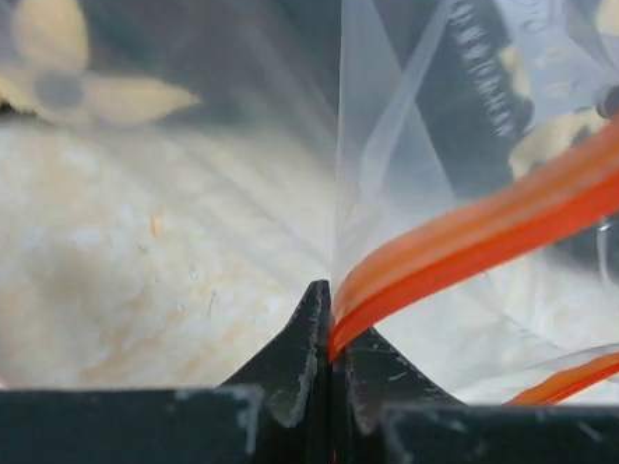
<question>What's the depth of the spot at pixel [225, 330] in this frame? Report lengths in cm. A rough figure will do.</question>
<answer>around 38 cm</answer>
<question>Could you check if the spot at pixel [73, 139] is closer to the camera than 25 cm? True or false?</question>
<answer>false</answer>
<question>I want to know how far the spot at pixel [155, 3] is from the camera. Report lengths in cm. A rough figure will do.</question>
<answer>around 30 cm</answer>
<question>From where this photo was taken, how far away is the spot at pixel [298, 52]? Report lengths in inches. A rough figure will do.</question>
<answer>around 13 in</answer>
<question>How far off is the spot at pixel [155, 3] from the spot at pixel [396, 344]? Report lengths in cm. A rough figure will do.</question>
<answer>around 28 cm</answer>
